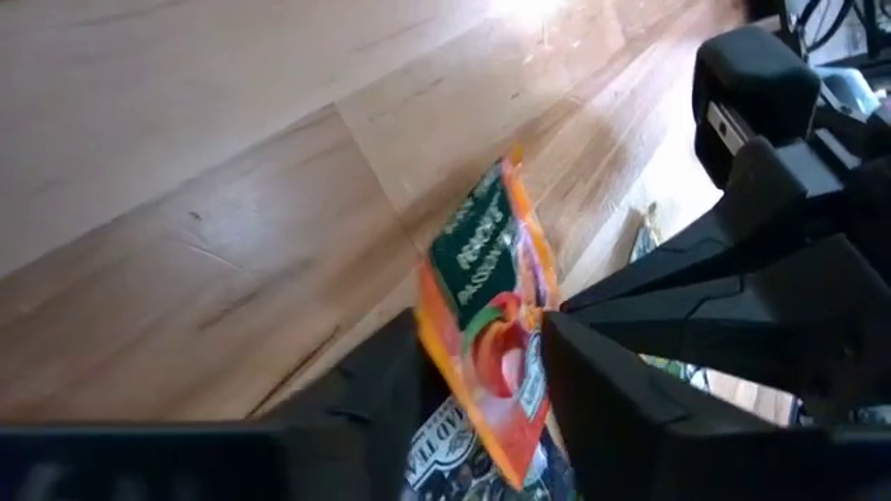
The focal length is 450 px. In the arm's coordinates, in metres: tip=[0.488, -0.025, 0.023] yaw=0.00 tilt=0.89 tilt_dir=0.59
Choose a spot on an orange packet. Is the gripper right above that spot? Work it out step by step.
Orange packet: at (490, 331)
Going straight down, the gripper lands at: (488, 332)
Error right in the picture ≈ 0.001 m
Error up in the picture ≈ 0.000 m
Picture right, in the arm's axes = (cos(yaw), sin(yaw)) = (cos(0.00), sin(0.00)) = (1.000, 0.000)
Picture up, in the arm's axes = (-sin(yaw), cos(yaw)) = (0.000, 1.000)
Move = error right × picture right + error up × picture up = 0.001 × (1.000, 0.000) + 0.000 × (0.000, 1.000) = (0.001, 0.000) m
New position = tip + move = (0.488, -0.025) + (0.001, 0.000) = (0.489, -0.025) m
Length of the move = √(0.001² + 0.000²) = 0.001 m
Lined up (within 0.02 m)? 0.001 < 0.02, so yes
